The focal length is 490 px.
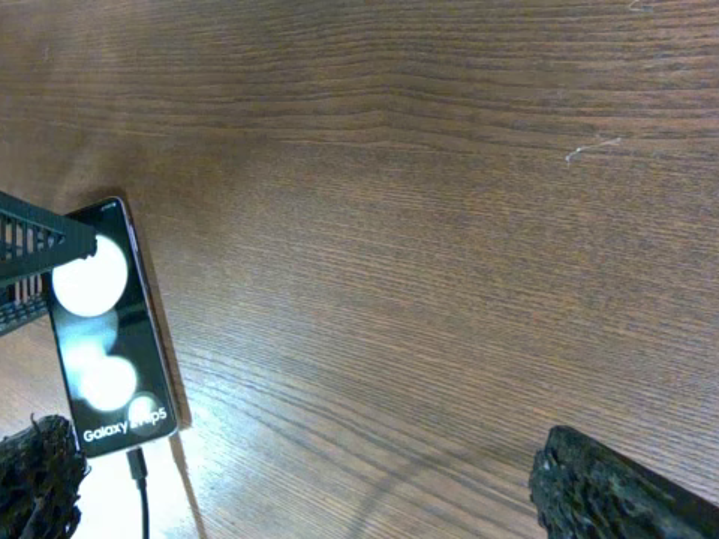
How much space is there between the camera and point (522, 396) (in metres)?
0.208

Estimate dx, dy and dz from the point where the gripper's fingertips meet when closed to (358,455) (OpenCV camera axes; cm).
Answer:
(0.8, 5.8, 14.9)

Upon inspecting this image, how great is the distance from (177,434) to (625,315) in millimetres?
260

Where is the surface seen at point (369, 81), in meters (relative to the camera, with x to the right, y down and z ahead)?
(0.004, -0.092, 0.238)

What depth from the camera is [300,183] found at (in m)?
0.257

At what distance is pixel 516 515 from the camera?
8.28 inches

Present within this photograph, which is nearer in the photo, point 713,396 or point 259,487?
point 713,396

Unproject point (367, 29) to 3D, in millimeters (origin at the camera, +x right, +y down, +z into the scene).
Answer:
(4, -118, 238)

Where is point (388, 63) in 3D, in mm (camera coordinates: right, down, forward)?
(13, -98, 233)

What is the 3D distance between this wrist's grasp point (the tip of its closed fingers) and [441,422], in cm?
14.2

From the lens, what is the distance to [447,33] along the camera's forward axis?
8.67 inches

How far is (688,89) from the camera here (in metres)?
0.182

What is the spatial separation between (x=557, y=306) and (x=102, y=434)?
0.938ft

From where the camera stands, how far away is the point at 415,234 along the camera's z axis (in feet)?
0.750

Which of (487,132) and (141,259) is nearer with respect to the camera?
(487,132)

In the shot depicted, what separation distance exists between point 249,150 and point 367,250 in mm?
95

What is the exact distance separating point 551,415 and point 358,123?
157 millimetres

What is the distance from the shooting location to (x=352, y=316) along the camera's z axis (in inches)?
9.62

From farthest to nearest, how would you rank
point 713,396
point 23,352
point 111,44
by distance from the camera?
point 23,352, point 111,44, point 713,396

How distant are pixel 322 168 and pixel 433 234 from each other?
6.9cm

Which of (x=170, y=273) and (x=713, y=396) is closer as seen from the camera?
(x=713, y=396)

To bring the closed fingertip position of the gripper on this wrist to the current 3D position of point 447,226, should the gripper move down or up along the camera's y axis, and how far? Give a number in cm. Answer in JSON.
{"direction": "up", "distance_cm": 5.4}

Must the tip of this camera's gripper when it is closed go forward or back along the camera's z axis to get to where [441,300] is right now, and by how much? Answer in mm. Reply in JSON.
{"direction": "forward", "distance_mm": 129}

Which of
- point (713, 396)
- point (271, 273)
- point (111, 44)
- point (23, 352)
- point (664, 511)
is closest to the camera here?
point (664, 511)

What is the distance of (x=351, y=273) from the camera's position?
244 mm

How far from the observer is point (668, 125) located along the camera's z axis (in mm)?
184

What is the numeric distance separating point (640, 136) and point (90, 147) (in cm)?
34.2
